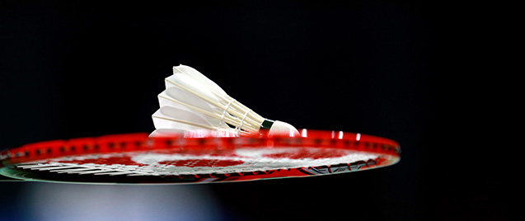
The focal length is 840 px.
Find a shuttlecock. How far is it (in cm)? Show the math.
Position in the image: (206, 108)
Edges: (158, 95), (298, 133)
Size in pixels = sqrt((298 - 158)^2 + (133 - 95)^2) = 145 px
Real size ≈ 8.4 cm
Distance from the camera = focal length * real size / size in pixels = 840 * 8.4 / 145 = 48.7 cm
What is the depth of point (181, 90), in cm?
48.4
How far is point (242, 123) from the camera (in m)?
0.50
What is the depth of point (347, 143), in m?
0.40
